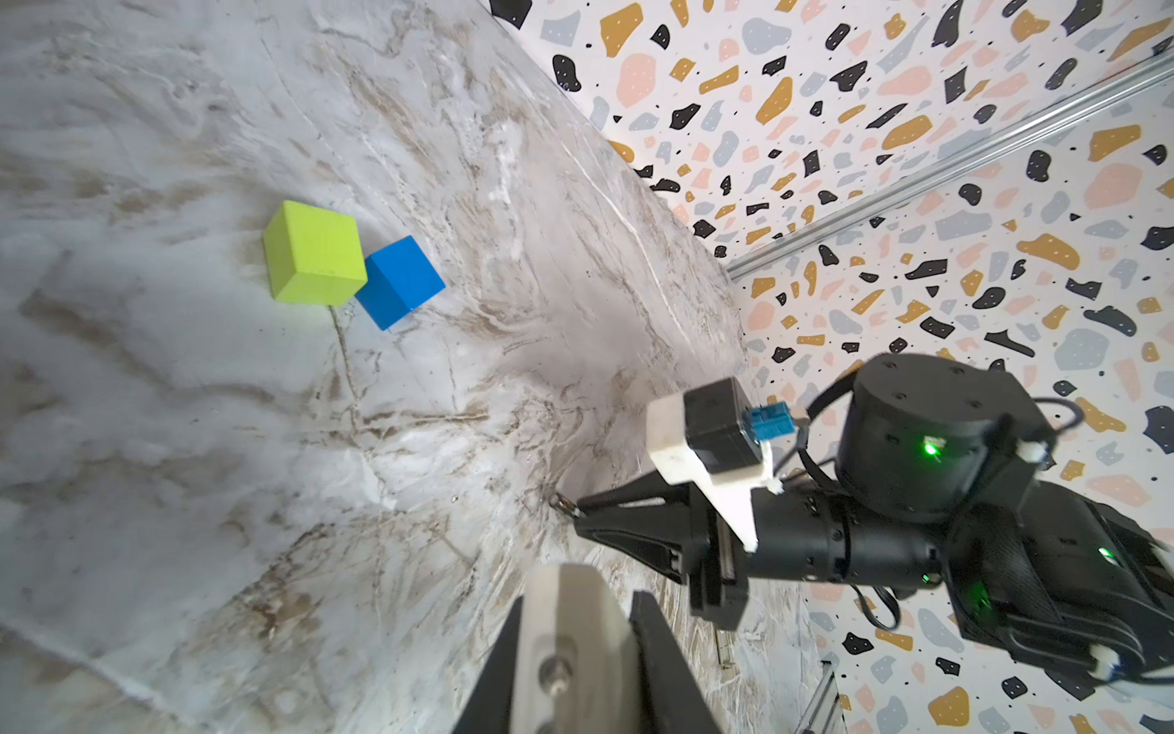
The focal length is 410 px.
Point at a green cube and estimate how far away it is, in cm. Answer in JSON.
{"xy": [312, 238], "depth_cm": 17.6}
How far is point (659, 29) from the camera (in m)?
0.468
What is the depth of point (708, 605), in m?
0.243
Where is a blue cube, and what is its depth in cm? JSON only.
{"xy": [405, 281], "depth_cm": 20.7}
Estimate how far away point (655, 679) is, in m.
0.066
